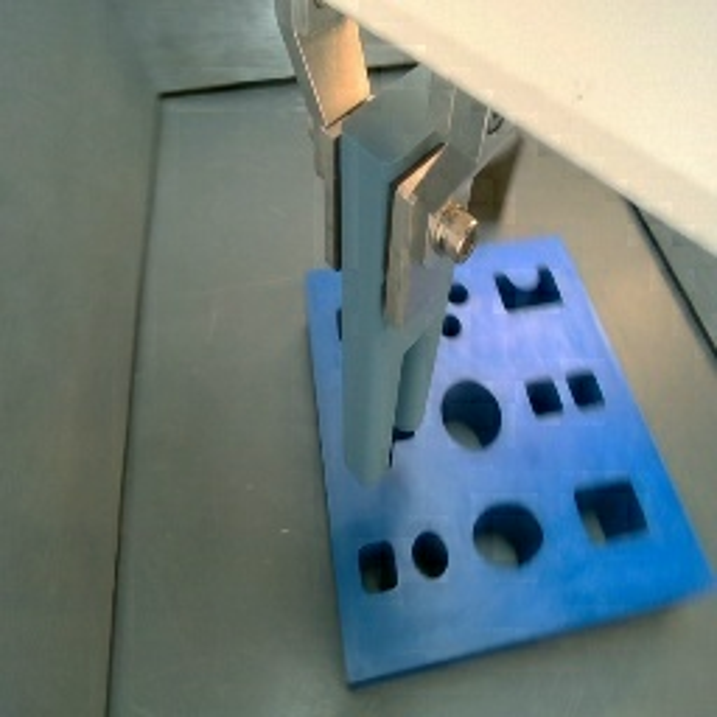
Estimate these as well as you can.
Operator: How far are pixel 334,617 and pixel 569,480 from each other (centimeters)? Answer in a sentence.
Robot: The direct distance between pixel 334,617 and pixel 569,480 works out to 17.3 centimeters.
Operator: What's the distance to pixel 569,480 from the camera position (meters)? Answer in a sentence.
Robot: From where the picture was taken, pixel 569,480 is about 0.290 meters away.
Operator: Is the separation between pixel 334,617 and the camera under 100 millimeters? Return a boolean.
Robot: false
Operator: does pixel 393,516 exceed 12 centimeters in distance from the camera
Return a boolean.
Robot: true
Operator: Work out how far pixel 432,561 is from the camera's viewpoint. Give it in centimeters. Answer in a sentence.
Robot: The camera is separated from pixel 432,561 by 29.6 centimeters.
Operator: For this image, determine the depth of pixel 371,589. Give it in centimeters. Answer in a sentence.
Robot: Pixel 371,589 sits 29.5 centimeters from the camera.
